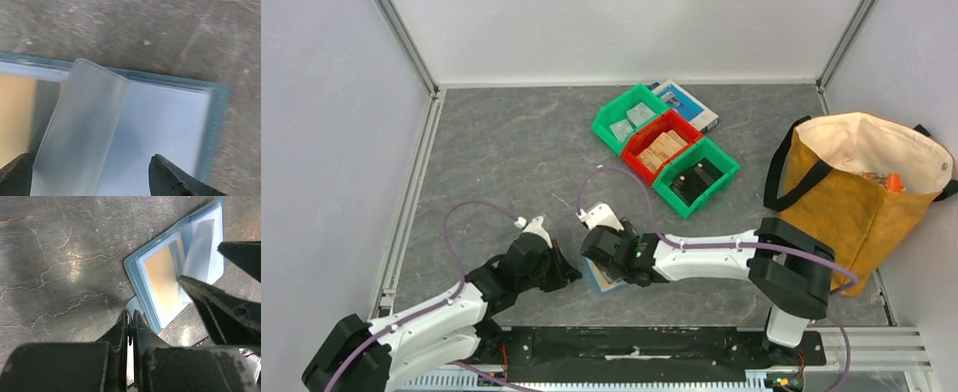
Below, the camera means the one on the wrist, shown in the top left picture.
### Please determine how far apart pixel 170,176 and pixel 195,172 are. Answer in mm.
approximately 82 millimetres

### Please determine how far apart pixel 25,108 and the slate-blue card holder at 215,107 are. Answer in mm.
approximately 113 millimetres

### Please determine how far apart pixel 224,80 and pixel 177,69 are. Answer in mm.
approximately 32 millimetres

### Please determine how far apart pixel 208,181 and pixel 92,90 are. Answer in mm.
approximately 101 millimetres

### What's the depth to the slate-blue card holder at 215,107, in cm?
approximately 18.7 centimetres

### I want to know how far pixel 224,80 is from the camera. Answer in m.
approximately 0.187 metres

